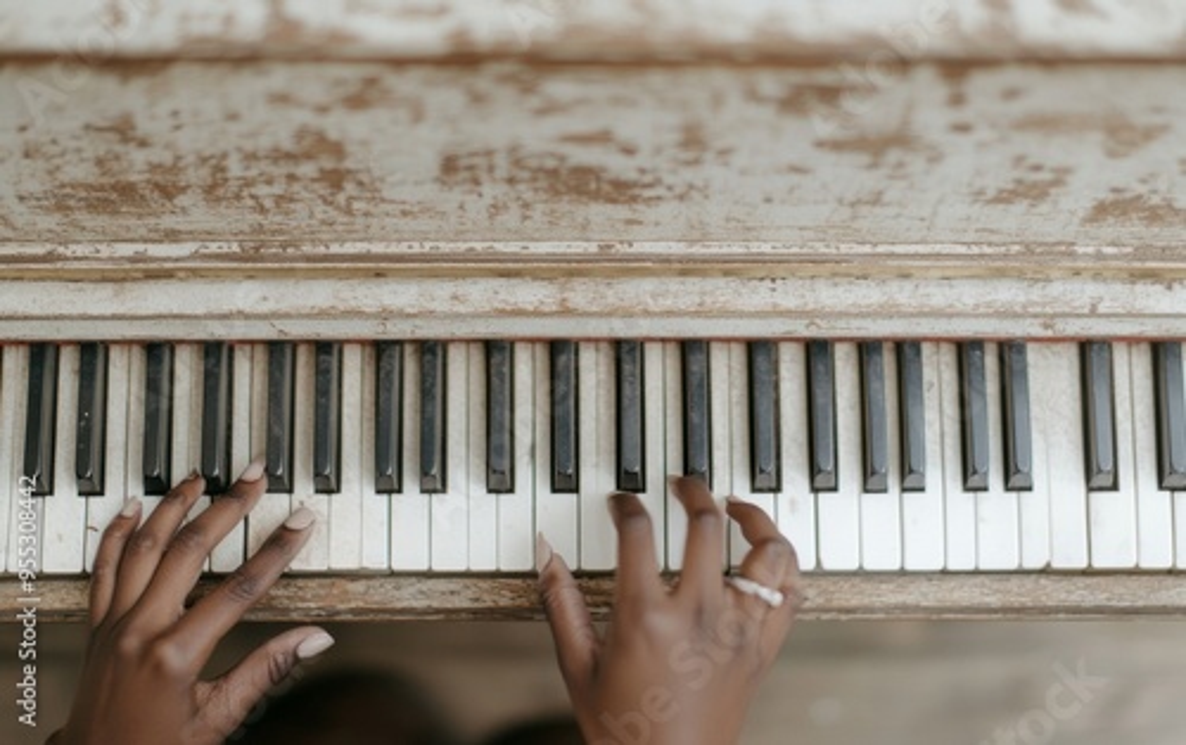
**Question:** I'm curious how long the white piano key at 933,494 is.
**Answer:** 146 mm

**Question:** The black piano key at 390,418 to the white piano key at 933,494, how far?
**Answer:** 351 mm

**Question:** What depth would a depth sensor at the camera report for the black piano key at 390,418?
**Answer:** 1002 mm

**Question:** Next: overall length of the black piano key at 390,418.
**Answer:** 95 mm

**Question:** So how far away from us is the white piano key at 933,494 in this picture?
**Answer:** 1010 mm

